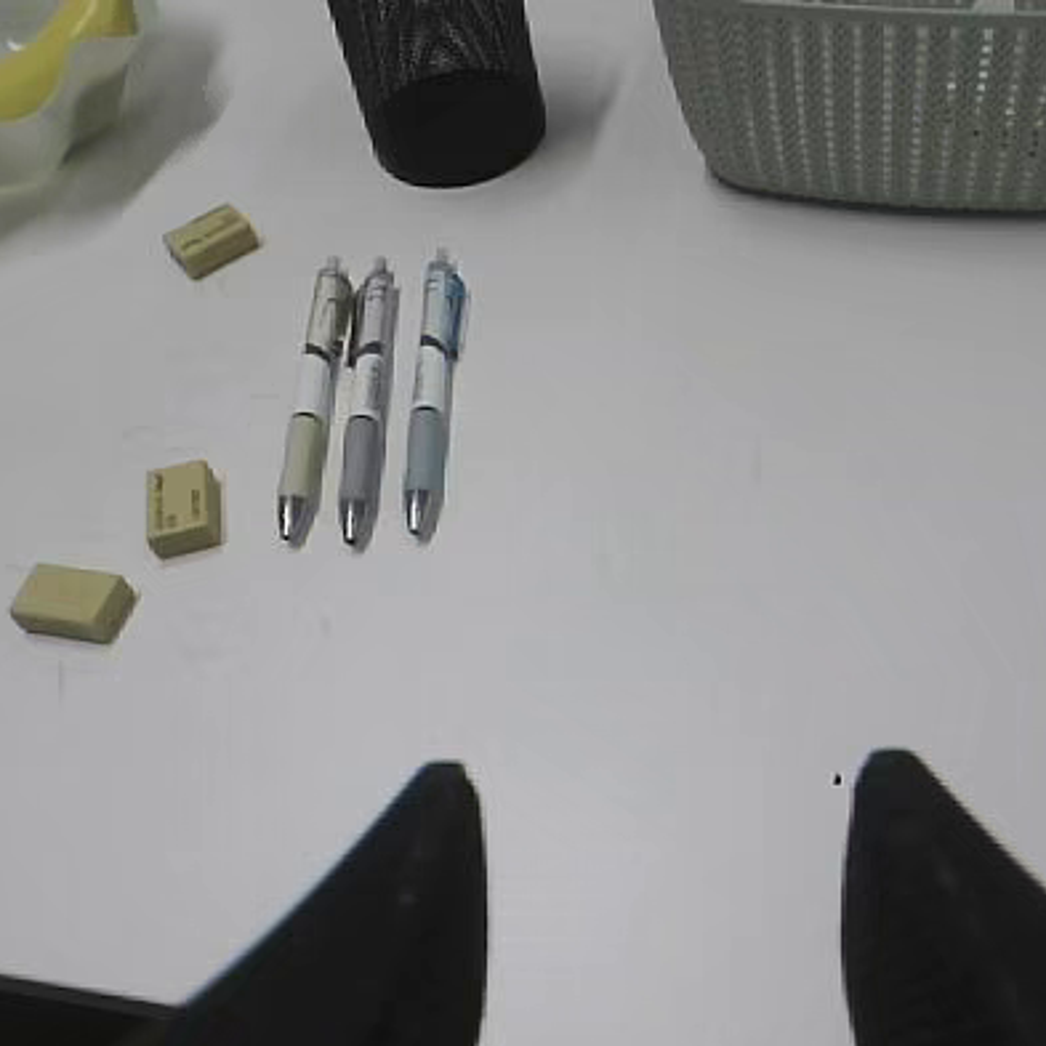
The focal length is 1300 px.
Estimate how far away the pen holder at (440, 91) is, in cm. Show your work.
Physical size ~ 7.5 cm
Edge pixels: (357, 94), (541, 94)
Apparent size = 541 - 357 = 184 px
Depth = focal length * physical size / apparent size = 1300 * 7.5 / 184 = 53.0 cm
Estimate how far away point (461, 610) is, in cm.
41.3
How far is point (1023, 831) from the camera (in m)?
0.35
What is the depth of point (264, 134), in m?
0.58
